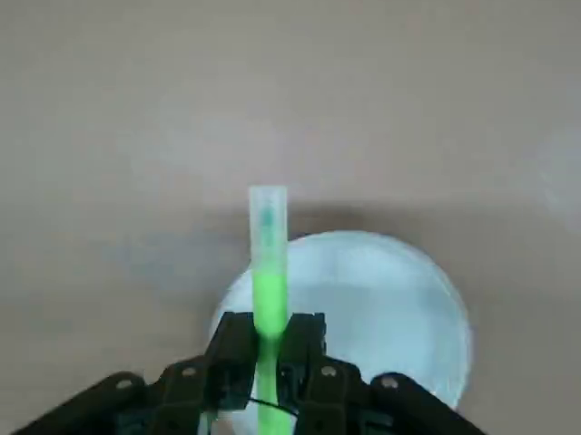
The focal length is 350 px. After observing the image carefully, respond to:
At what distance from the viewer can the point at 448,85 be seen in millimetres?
258

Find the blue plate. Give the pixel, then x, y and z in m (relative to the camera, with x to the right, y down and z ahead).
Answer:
[381,299], at (0.066, 0.059, 0.264)

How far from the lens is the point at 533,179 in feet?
0.863

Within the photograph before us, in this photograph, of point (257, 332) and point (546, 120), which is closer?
point (257, 332)

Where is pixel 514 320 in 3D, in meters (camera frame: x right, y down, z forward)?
(0.173, 0.078, 0.272)

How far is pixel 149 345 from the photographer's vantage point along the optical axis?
10.73 inches

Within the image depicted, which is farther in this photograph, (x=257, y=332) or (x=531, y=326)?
(x=531, y=326)

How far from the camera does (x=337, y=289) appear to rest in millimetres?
262

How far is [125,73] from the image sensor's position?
257 mm

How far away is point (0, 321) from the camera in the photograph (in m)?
0.271

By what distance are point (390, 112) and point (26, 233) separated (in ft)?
0.953

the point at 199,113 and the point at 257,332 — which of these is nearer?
the point at 257,332

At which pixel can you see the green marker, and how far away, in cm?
[270,257], 12.4 cm

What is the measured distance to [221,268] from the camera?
269mm

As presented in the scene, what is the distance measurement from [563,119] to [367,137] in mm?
147

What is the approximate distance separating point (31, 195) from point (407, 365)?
31.4 cm

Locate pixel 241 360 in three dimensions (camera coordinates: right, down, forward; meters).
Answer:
(-0.016, 0.043, 0.109)

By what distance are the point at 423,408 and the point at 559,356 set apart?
10.36 inches

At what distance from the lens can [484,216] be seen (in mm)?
265
